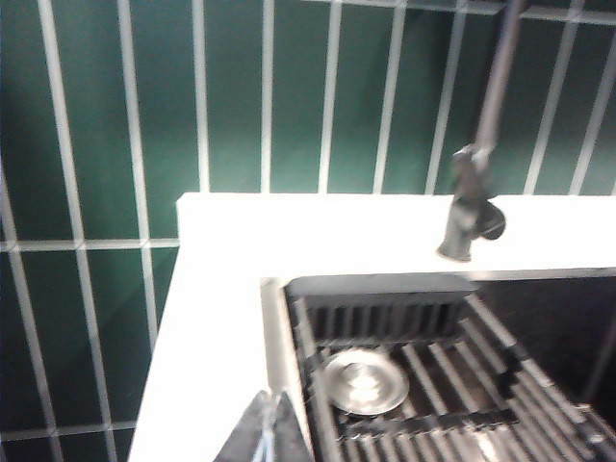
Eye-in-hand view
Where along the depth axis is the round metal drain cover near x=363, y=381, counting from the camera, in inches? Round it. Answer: 16 inches
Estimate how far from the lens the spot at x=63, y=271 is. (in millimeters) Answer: 566 millimeters
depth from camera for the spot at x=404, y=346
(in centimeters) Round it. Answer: 50 centimeters
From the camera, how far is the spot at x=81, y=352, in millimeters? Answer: 613 millimeters
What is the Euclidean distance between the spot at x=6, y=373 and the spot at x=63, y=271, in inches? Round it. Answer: 7 inches
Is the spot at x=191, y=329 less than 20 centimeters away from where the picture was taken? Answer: no
